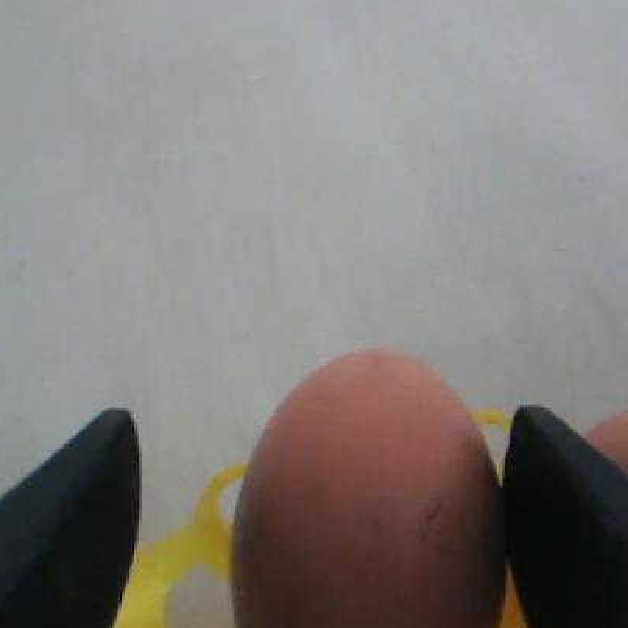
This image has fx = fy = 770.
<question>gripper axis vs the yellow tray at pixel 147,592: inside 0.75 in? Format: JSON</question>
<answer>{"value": false}</answer>
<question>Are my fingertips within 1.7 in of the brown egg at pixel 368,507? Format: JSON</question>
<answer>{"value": true}</answer>
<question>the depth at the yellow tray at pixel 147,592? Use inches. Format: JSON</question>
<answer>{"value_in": 5.6}</answer>
